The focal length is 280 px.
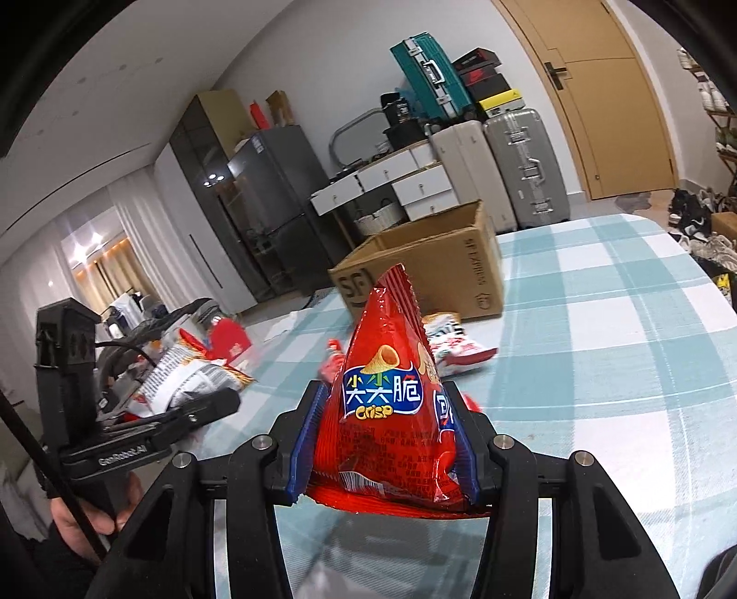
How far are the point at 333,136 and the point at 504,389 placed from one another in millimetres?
2992

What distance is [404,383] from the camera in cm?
9.1

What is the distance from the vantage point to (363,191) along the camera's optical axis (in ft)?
7.164

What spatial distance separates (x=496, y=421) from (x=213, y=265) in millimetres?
3802

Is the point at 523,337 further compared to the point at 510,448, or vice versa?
the point at 523,337

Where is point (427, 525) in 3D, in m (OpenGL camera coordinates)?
(0.033, -0.149, -0.164)

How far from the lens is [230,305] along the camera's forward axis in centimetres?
349.5

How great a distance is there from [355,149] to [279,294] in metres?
1.844

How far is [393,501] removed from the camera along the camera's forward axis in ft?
0.274

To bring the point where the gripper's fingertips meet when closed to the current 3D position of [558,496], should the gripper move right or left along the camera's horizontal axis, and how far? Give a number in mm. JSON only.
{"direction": "right", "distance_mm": 51}

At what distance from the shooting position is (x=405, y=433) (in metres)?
0.085

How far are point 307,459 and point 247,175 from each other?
9.956ft

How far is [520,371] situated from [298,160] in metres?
2.951

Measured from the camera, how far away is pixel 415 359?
9.7 cm

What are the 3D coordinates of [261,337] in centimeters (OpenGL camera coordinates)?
(-46.0, -6.5, -101.3)

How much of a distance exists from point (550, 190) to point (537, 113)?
0.521 meters

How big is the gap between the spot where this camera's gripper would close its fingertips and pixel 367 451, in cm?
4.3

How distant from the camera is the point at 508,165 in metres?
1.487

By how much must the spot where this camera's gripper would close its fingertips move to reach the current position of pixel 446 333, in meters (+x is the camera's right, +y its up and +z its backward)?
(0.064, 0.023, -0.152)

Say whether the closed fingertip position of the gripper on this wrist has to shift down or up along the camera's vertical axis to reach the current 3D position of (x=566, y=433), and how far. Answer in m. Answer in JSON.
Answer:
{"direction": "down", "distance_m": 0.051}

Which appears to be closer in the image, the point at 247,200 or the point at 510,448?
the point at 510,448

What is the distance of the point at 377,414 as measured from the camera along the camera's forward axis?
8.9 centimetres

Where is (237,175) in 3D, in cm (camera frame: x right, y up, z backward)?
(-148.7, 149.7, -237.1)

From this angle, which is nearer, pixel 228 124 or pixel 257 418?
pixel 257 418

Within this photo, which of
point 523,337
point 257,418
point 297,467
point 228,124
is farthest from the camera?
point 228,124

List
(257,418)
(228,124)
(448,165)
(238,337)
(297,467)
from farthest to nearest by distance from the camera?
(228,124)
(448,165)
(238,337)
(257,418)
(297,467)

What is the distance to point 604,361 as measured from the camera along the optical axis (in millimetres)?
201
